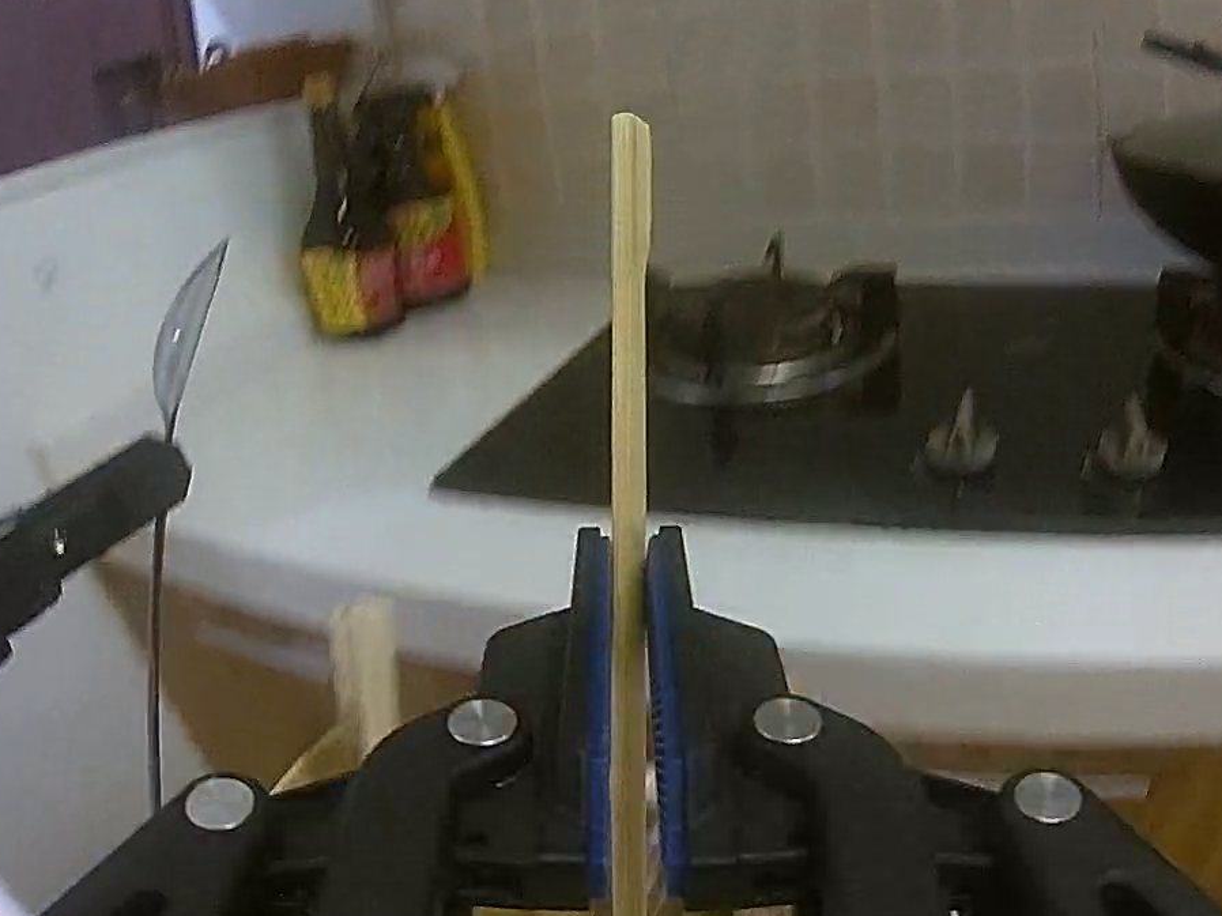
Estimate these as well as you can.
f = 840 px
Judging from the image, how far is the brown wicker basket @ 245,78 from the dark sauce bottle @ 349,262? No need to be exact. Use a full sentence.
The direct distance between the brown wicker basket @ 245,78 and the dark sauce bottle @ 349,262 works out to 248 mm.
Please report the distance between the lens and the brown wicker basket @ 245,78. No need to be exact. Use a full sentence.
The z-distance from the camera to the brown wicker basket @ 245,78 is 794 mm.
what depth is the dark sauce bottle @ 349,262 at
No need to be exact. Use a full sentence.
The camera is separated from the dark sauce bottle @ 349,262 by 780 mm.
